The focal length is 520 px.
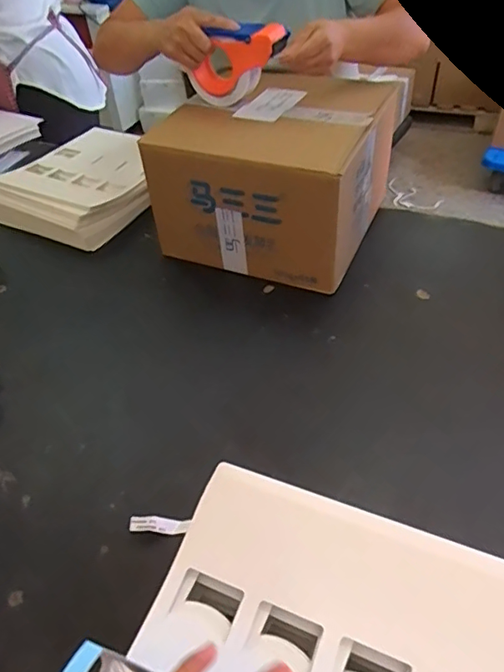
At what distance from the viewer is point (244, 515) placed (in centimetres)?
44.0

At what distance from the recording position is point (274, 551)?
42.3 cm

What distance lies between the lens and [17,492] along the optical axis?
0.611 m

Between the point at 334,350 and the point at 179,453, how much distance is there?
0.857 feet

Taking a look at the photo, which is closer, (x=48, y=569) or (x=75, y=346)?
(x=48, y=569)

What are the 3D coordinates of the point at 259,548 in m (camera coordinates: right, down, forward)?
(0.006, 0.173, 0.425)

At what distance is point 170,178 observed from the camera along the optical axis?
815mm

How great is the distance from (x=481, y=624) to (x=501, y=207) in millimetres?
2249

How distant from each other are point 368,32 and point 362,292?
0.393 m

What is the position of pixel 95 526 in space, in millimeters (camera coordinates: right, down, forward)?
(-170, 207, 568)

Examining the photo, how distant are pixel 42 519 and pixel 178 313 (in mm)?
338

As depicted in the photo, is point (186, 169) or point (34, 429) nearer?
point (34, 429)

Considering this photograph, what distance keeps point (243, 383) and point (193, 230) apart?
0.301 metres

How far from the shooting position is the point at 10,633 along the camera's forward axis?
0.508m

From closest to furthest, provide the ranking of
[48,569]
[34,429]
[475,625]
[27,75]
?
[475,625] → [48,569] → [34,429] → [27,75]

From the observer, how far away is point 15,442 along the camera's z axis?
0.659 m

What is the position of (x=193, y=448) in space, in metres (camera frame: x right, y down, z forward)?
(-0.070, 0.133, 0.621)

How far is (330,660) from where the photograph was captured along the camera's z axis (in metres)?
0.376

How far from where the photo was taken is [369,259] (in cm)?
88.1

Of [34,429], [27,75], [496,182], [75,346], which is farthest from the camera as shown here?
[496,182]

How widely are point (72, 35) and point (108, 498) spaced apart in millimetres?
1320

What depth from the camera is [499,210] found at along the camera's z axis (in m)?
2.255

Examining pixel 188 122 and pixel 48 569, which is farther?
pixel 188 122
